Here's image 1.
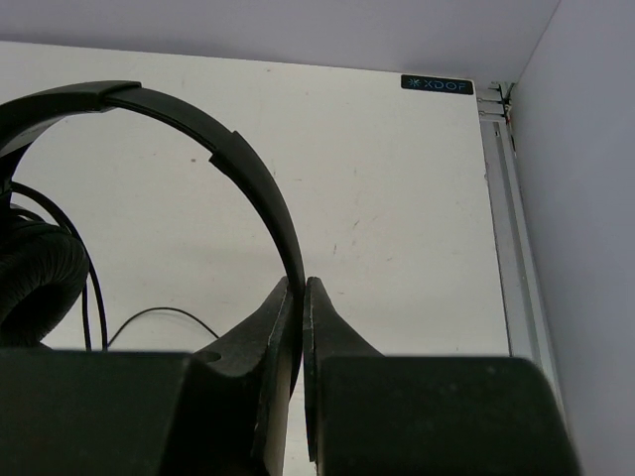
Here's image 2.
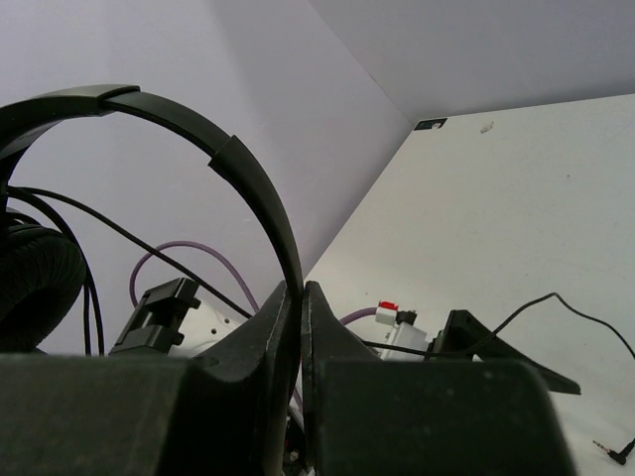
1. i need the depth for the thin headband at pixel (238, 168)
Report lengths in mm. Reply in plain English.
Roughly 108 mm from the viewpoint.
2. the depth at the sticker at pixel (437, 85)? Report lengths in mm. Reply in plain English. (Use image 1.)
Roughly 597 mm from the viewpoint.
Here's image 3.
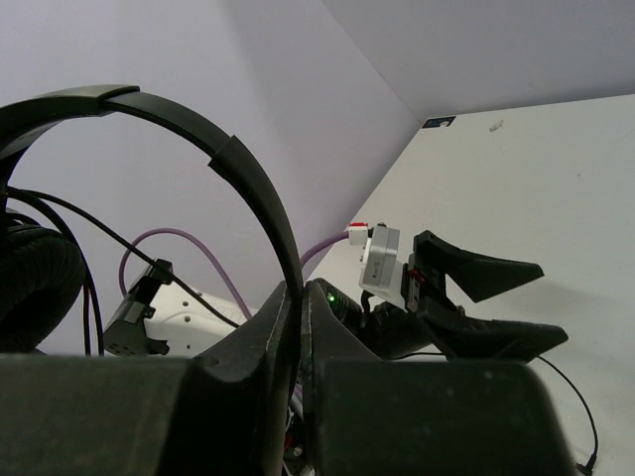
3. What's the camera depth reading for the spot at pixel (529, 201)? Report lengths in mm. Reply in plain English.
Looks like 641 mm.
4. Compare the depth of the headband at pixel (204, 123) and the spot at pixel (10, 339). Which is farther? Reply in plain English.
The more distant is the spot at pixel (10, 339).
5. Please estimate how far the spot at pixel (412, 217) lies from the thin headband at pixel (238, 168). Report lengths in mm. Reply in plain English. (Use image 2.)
Just about 763 mm.
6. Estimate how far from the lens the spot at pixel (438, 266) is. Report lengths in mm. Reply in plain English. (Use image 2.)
Estimated at 698 mm.
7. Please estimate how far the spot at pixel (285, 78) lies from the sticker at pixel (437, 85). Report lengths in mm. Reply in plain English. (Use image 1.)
The distance is about 235 mm.
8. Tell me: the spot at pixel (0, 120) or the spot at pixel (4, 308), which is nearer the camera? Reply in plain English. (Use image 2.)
The closer one is the spot at pixel (0, 120).
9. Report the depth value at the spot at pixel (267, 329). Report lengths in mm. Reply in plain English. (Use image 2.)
Roughly 93 mm from the viewpoint.
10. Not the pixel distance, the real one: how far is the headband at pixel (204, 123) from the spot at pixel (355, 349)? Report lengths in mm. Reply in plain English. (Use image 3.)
Just about 73 mm.
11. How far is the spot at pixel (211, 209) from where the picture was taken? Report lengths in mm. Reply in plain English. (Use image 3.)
I'd say 907 mm.
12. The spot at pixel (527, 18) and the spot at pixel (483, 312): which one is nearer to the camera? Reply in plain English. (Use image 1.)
The spot at pixel (483, 312) is in front.
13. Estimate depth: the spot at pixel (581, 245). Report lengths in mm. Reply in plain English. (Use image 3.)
It's roughly 530 mm from the lens.
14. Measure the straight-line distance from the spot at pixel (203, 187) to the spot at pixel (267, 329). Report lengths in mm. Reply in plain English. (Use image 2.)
roughly 851 mm
